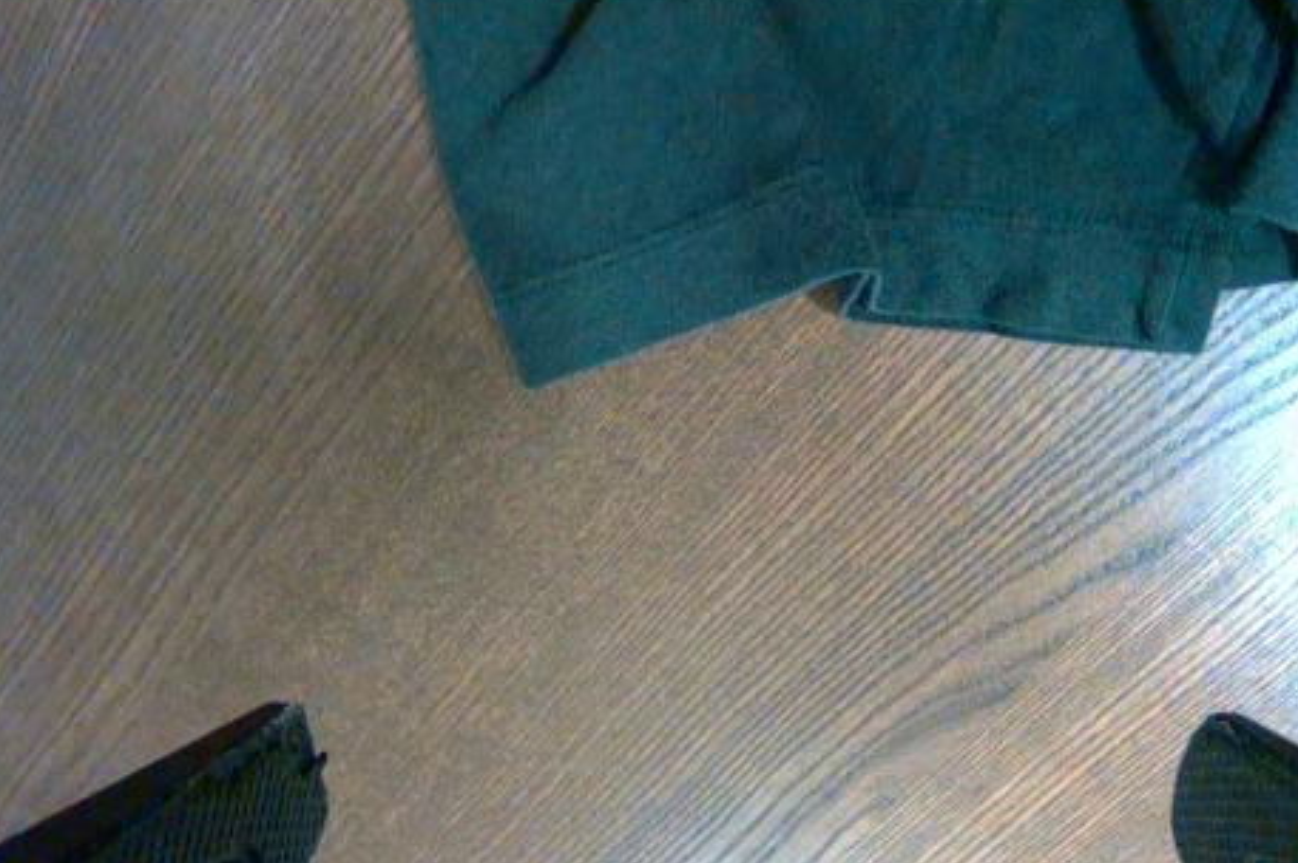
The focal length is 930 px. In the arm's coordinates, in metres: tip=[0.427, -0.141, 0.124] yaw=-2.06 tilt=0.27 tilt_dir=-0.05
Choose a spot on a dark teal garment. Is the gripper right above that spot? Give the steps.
Dark teal garment: at (1043, 123)
Going straight down, the gripper lands at: (812, 464)
Offset right in the image ≈ 0.048 m
Offset up in the image ≈ 0.079 m
Image right, in the arm's axes = (cos(yaw), sin(yaw)) = (cos(-2.06), sin(-2.06)) = (-0.470, -0.883)
Image up, in the arm's axes = (-sin(yaw), cos(yaw)) = (0.883, -0.470)
Move = offset right × image right + offset up × image up = 0.048 × (-0.470, -0.883) + 0.079 × (0.883, -0.470) = (0.047, -0.080) m
Goal = tip + move = (0.427, -0.141) + (0.047, -0.080) = (0.474, -0.221) m
Length of the move = √(0.047² + (-0.080)²) = 0.093 m
Lined up (within 0.02 m)? 0.093 ≥ 0.02, so no
